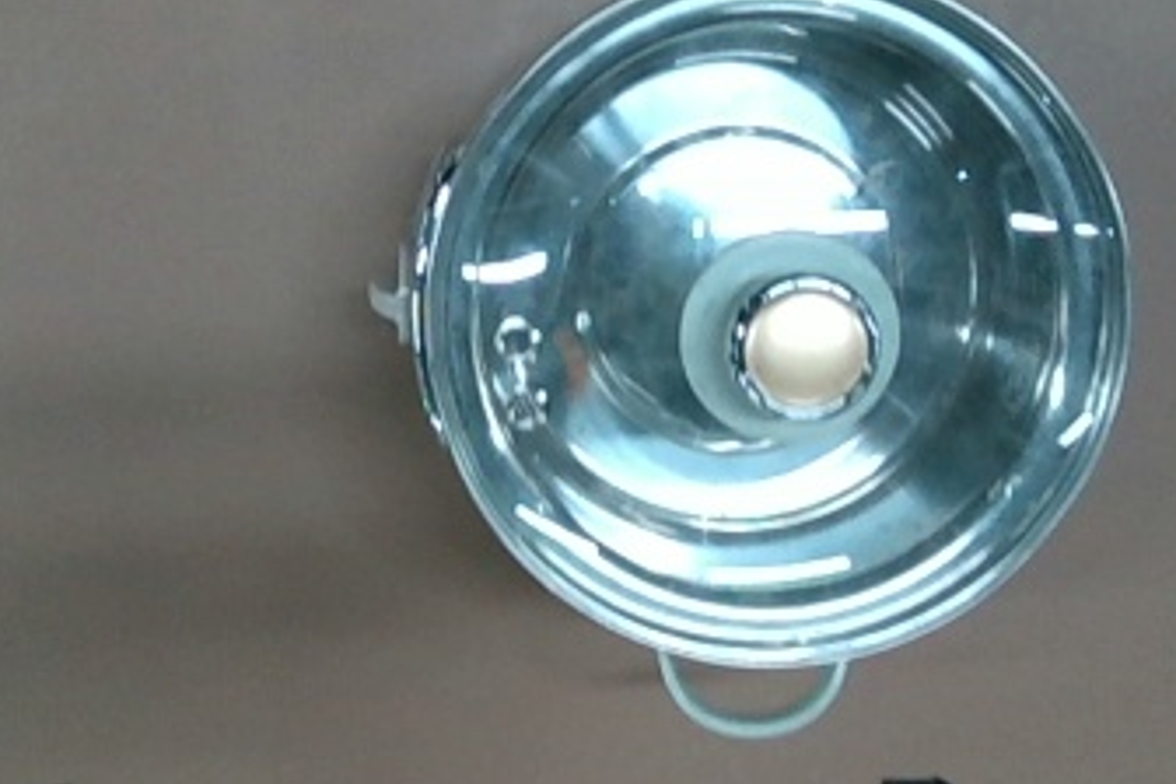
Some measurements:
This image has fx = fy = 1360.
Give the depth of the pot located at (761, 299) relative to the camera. It's about 41.2 cm away.
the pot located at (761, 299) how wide Something like 25.0 cm.
